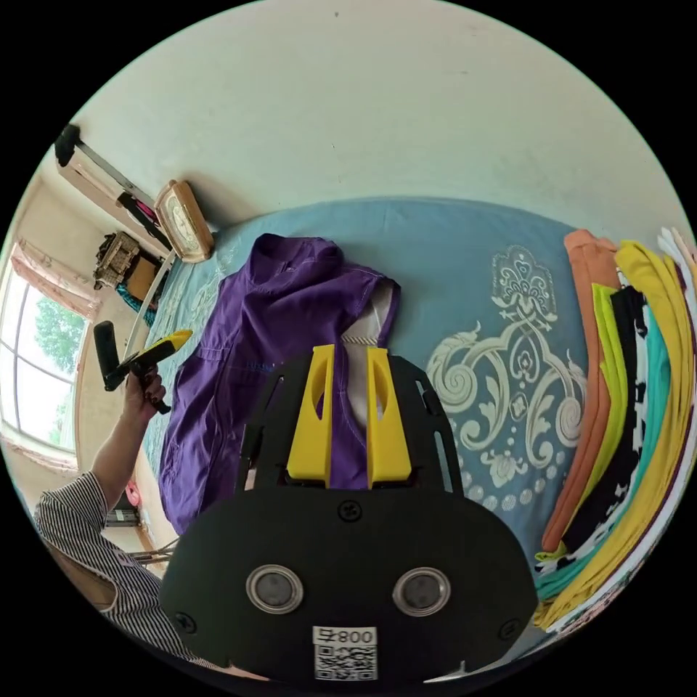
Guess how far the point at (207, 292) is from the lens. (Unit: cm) Around 48.9 centimeters.
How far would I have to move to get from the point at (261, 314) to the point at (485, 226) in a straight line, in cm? Just about 36.8 centimeters.
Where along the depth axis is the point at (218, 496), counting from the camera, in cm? The depth is 26.4 centimeters.
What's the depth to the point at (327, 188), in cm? Around 36.2 centimeters.
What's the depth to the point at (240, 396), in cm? Roughly 29.6 centimeters.
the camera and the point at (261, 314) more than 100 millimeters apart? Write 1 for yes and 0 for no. 1
